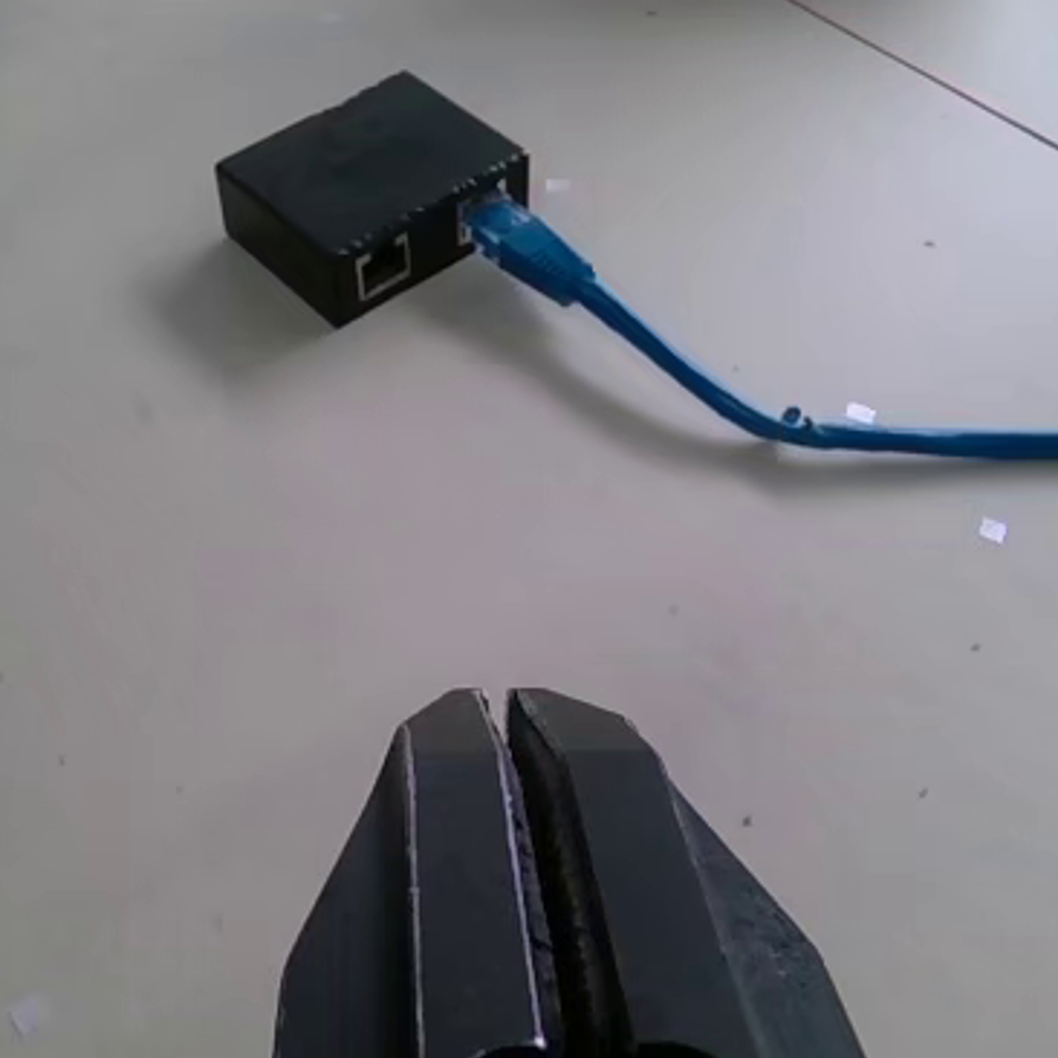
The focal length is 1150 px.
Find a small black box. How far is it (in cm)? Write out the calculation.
Pixel: (345, 198)
Edge pixels: (256, 255), (499, 134)
Apparent size = √((499 - 256)² + (255 - 134)²) = 271 px
Physical size ≈ 6.3 cm
Depth = focal length × physical size / apparent size = 1150 × 6.3 / 271 = 26.7 cm
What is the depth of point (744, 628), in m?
0.207
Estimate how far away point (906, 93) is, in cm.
29.5
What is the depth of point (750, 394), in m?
0.238
